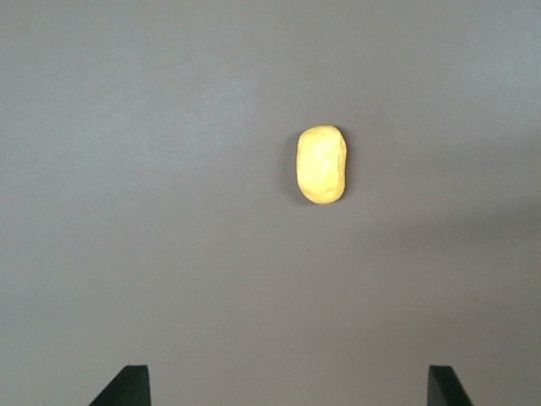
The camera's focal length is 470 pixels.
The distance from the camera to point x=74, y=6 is 60.7 cm.
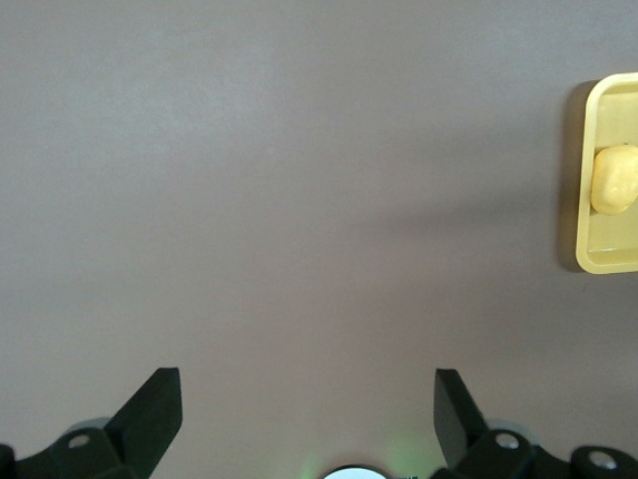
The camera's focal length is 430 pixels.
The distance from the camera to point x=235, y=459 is 71.9 cm.
